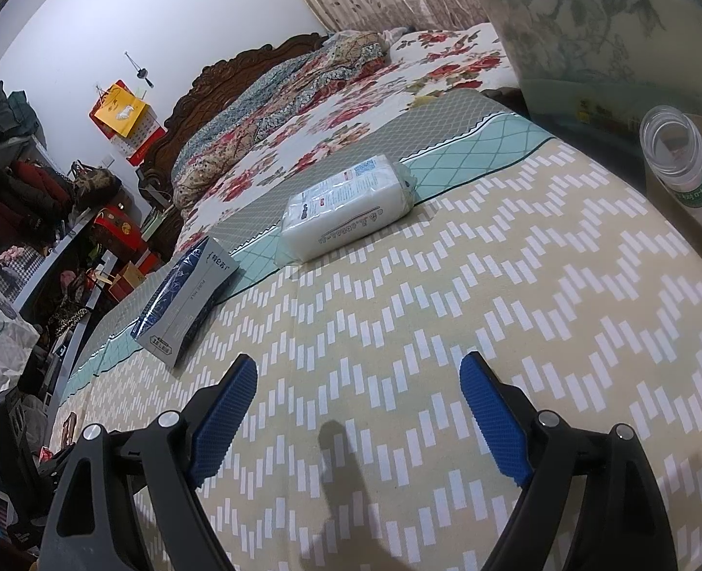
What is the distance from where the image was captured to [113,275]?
1.454 metres

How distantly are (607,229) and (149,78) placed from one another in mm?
2571

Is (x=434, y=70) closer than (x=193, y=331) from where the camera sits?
No

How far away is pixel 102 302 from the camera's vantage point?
1.265m

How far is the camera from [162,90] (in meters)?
1.526

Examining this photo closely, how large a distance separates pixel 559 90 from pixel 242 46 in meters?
2.286

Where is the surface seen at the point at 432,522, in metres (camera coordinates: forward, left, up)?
(0.085, -0.031, -0.091)

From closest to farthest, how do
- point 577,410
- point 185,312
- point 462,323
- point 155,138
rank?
point 577,410 < point 462,323 < point 185,312 < point 155,138

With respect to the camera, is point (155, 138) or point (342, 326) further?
point (155, 138)

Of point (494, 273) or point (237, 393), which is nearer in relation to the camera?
point (237, 393)

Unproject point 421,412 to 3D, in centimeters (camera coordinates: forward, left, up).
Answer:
(11.9, -3.1, -5.5)

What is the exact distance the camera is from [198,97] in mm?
1655

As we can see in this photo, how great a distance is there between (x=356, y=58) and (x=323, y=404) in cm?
146.7

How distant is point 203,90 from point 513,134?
2.273 m

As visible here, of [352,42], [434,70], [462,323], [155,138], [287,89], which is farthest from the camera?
[155,138]

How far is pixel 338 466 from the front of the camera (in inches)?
4.73

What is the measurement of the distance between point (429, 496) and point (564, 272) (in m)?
0.121

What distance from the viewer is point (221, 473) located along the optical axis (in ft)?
0.474

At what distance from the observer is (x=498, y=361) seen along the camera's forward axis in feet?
0.379

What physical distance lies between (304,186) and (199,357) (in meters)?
0.247

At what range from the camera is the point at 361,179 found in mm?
216

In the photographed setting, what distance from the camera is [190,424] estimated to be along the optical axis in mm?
69

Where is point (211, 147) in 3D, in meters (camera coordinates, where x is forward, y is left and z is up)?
(1.441, 0.801, 0.783)
